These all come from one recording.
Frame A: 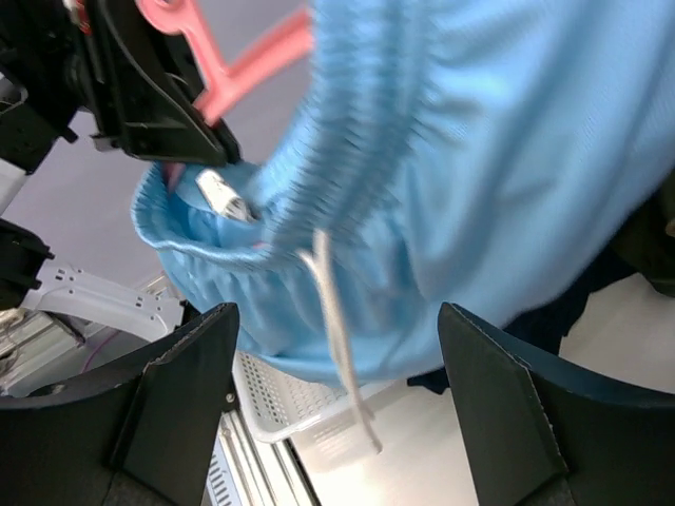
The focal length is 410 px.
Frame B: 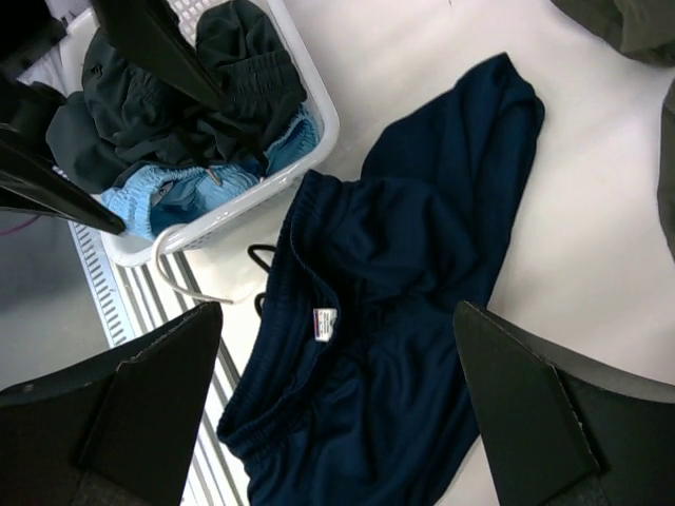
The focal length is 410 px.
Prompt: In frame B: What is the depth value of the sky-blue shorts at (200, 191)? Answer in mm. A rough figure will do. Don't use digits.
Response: Four hundred eighteen millimetres.

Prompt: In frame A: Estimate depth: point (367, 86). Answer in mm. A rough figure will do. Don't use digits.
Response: One hundred fifty-one millimetres.

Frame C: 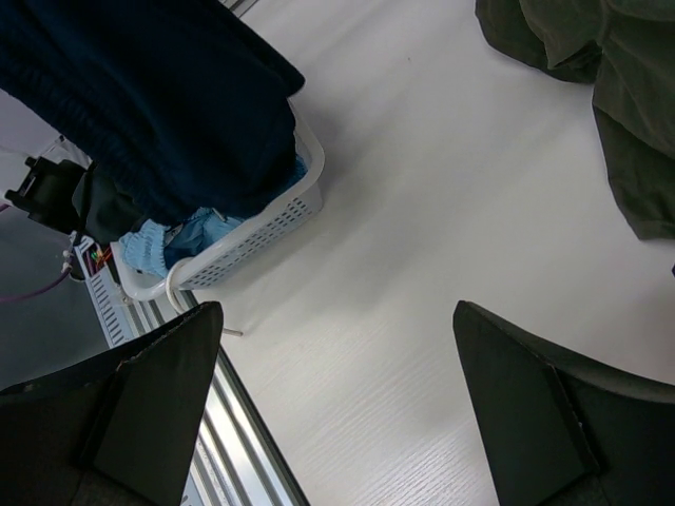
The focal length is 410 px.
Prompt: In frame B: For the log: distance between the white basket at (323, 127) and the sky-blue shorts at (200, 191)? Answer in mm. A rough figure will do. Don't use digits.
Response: One hundred forty-four millimetres.

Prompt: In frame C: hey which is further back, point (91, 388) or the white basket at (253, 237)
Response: The white basket at (253, 237).

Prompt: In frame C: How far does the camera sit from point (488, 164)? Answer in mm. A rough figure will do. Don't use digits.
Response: Four hundred sixty-six millimetres.

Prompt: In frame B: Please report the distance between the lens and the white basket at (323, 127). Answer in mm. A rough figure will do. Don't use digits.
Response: Three hundred sixty-nine millimetres.

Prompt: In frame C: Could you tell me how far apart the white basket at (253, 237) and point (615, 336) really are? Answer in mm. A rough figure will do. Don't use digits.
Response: Three hundred sixty-six millimetres.

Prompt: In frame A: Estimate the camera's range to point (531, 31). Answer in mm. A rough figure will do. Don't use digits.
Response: One hundred thirty-one millimetres.

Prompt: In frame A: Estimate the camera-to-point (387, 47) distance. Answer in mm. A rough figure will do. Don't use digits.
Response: One hundred fifty millimetres.

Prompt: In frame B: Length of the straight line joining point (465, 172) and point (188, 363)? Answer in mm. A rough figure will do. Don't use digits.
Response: Three hundred thirty-six millimetres.

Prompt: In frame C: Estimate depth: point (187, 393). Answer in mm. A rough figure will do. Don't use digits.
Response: One hundred sixteen millimetres.

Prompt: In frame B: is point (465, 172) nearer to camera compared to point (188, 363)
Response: No.

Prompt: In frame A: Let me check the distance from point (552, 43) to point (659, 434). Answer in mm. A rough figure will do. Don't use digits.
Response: One hundred twenty-three millimetres.

